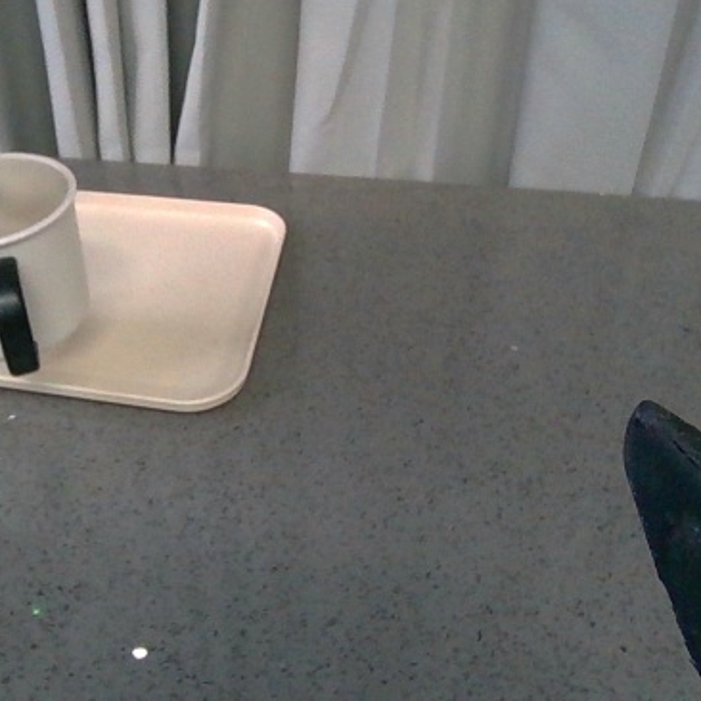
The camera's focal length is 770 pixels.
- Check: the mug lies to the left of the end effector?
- yes
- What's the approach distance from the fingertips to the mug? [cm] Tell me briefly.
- Around 26.7 cm forward.
